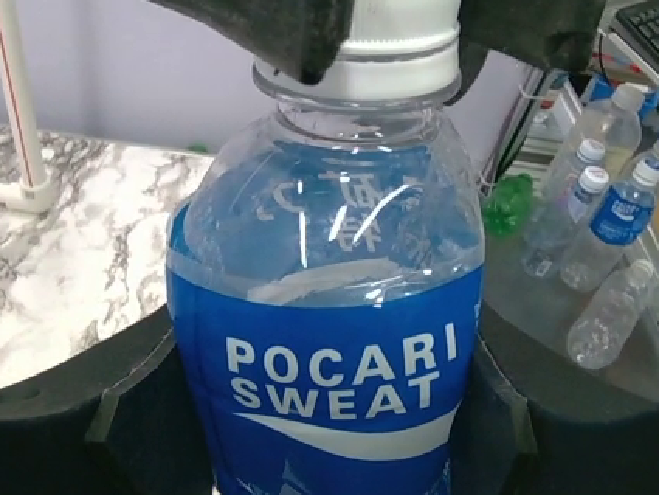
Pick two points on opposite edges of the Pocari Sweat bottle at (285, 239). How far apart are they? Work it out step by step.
Physical span ≈ 5.1 cm
Endpoints: (169, 239), (483, 239)
Span in the image = 483 - 169 = 314 px
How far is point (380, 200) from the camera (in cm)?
9.1
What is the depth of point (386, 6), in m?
0.080
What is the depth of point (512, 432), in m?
0.067
